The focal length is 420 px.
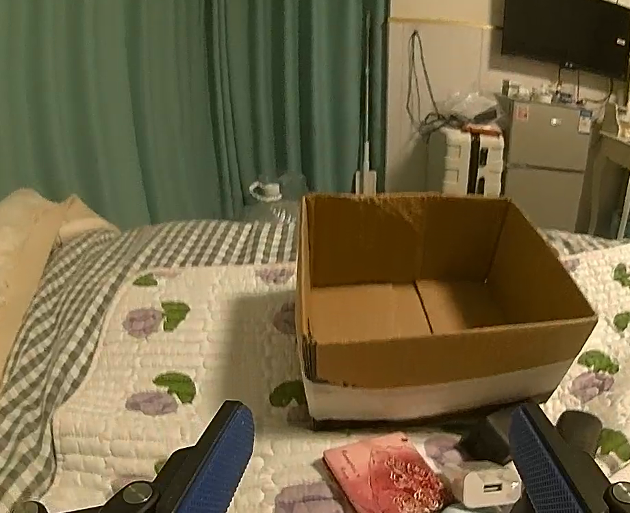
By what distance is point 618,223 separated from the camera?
165.0cm

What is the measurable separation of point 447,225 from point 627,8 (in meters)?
2.181

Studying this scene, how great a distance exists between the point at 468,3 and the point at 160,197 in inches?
66.36

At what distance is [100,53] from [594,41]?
2153 millimetres

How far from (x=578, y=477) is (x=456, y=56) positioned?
2.146 m

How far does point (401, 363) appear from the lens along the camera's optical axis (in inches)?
10.01

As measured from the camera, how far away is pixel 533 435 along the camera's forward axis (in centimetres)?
8.9

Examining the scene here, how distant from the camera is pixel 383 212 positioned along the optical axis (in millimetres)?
402

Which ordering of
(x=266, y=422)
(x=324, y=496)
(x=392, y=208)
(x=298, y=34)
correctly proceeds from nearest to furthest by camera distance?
(x=324, y=496), (x=266, y=422), (x=392, y=208), (x=298, y=34)

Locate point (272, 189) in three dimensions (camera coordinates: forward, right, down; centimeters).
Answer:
(163.9, -17.0, -26.1)

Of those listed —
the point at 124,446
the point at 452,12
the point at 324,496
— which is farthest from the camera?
the point at 452,12

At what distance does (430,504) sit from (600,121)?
7.352 ft

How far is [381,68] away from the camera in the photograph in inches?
76.82

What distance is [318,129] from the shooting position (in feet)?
7.030

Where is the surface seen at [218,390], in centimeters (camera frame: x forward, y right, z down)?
(34.8, -8.7, 11.4)

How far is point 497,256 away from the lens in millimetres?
430

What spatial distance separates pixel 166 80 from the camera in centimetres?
161.1

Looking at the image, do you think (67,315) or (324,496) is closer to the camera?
(324,496)

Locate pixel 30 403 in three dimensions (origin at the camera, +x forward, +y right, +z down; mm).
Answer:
(305, -267, 122)

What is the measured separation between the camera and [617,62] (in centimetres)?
158.7

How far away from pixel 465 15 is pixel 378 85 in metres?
0.578

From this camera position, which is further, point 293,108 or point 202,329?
point 293,108

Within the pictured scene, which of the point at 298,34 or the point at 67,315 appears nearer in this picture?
the point at 67,315
